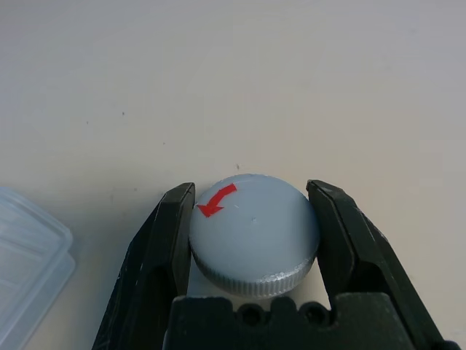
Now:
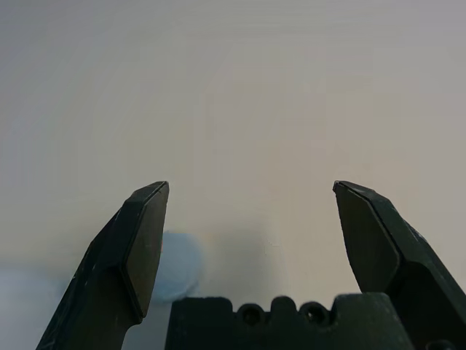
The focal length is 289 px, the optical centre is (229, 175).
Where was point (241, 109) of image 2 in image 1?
[361, 62]
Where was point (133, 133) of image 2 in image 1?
[212, 61]
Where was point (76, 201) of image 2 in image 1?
[125, 125]
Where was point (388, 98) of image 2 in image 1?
out of view
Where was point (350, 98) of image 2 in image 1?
out of view
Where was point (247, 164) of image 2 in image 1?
[375, 129]
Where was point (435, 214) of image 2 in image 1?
out of view
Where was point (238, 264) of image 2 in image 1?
hidden
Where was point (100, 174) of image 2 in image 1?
[162, 100]
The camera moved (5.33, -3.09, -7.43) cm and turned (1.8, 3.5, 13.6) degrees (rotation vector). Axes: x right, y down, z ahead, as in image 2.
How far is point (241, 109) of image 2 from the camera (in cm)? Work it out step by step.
Same point in image 1: (361, 62)
Lens distortion: small
Without the rotation = (361, 62) rotated by (-1.8, -3.5, -13.6) degrees = (311, 50)
Disparity in x = 311 - 241 = 70 px
Pixels from centre = 311 - 229 = 82 px
Depth = (focal length × move right - pixels from centre × move ahead) / disparity = (289 × 5.33 - 82 × (-7.43)) / 70 = (1540.37 - (-609.26)) / 70 = 2149.63 / 70 = 30.7 cm
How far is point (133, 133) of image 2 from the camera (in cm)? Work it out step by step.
Same point in image 1: (212, 61)
Lens distortion: small
Without the rotation = (212, 61) rotated by (-1.8, -3.5, -13.6) degrees = (169, 80)
Disparity in y = 80 - 133 = -53 px
Pixels from centre = 80 - 175 = -95 px
Depth = (focal length × move down - pixels from centre × move ahead) / disparity = (289 × (-3.09) - (-95) × (-7.43)) / (-53) = (-893.01 - 705.85) / (-53) = -1598.86 / (-53) = 30.2 cm
